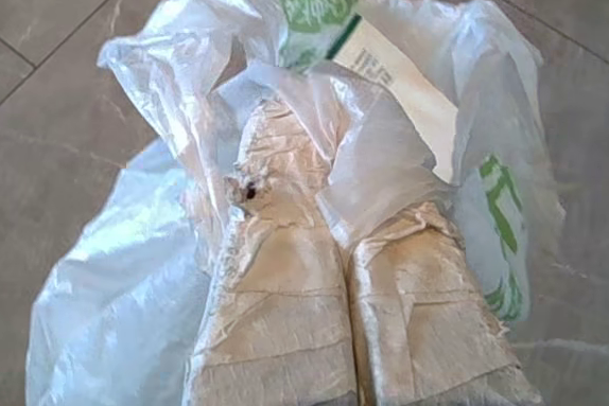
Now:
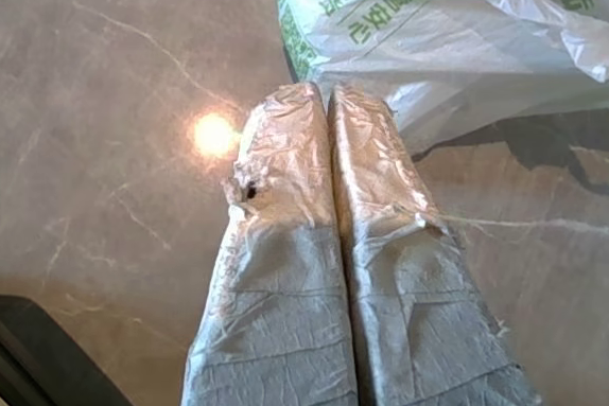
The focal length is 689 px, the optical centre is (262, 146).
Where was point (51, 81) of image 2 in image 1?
[69, 224]
